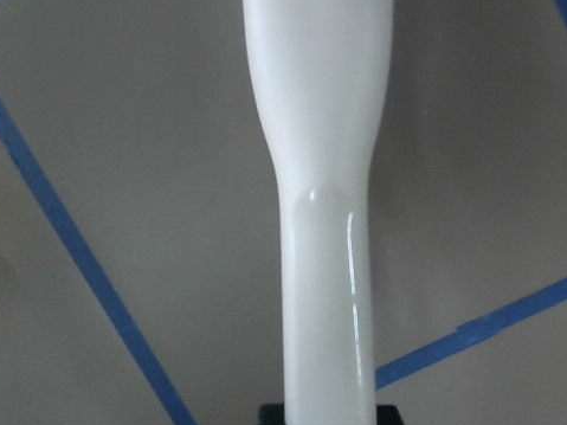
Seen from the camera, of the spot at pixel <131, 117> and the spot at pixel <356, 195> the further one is the spot at pixel <131, 117>.
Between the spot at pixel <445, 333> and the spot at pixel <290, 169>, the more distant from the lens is the spot at pixel <445, 333>.
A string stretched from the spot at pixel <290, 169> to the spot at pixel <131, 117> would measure 13 centimetres.
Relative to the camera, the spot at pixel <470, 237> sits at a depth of 25 centimetres.
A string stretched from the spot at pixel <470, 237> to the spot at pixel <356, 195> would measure 13 centimetres.
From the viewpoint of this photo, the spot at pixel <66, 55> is 25 centimetres away.
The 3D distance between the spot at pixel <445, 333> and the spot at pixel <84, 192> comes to 18 centimetres.
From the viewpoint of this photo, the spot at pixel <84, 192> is 25 centimetres away.
